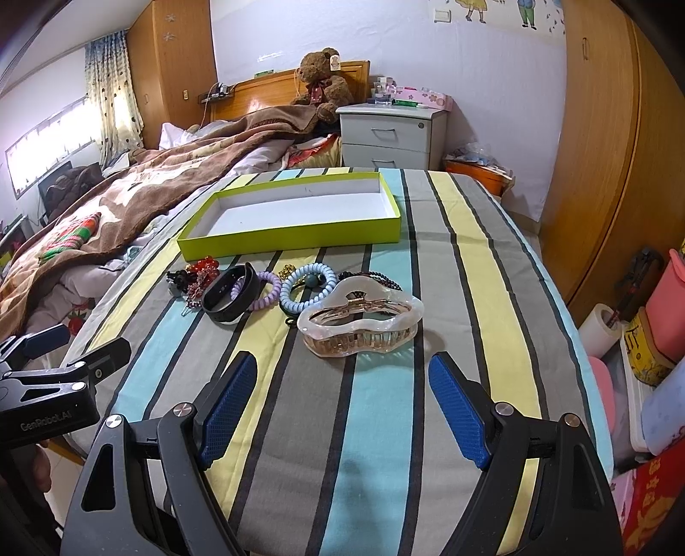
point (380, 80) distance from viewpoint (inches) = 42.8
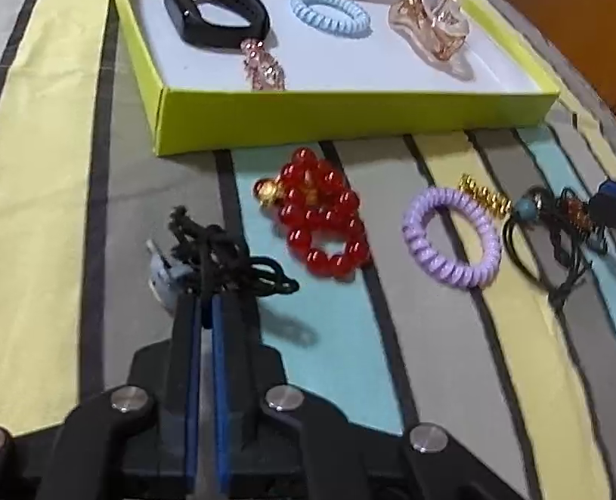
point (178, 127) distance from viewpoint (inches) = 6.6
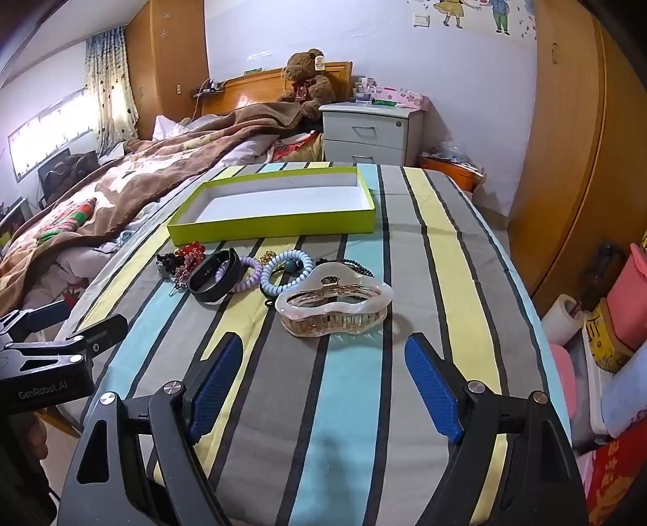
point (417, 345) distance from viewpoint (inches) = 3.9
